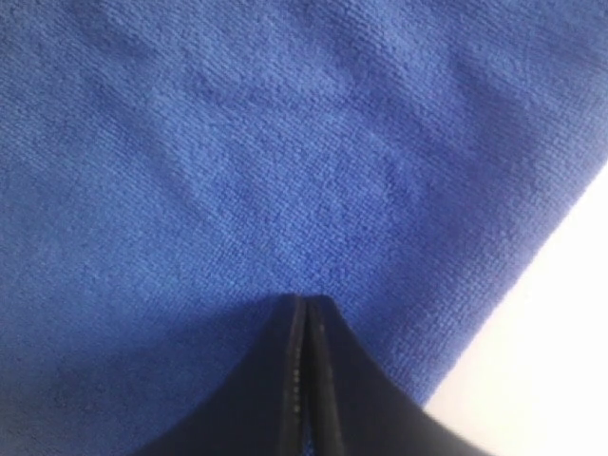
In this picture, how far from the camera is the spot at (406, 356)?
A. 115 mm B. 71 mm
A
In this picture, how far from the camera is the spot at (64, 434)?
A. 129 mm B. 182 mm C. 92 mm
A
From where this photo was taken, how far away is the spot at (527, 161)?
A. 65 mm B. 113 mm
B
Is the separation between the spot at (363, 197) and the camera under 57 mm?
A. Yes B. No
B
The spot at (363, 197) to the spot at (302, 141), how far?
A. 21 mm B. 10 mm C. 5 mm D. 2 mm
A
Guess how far the spot at (366, 46) is from the lens.
A. 116 mm B. 251 mm C. 542 mm
A
Looking at this photo, what's the depth of the spot at (174, 112)?
A. 122 mm B. 14 mm C. 29 mm D. 59 mm
A
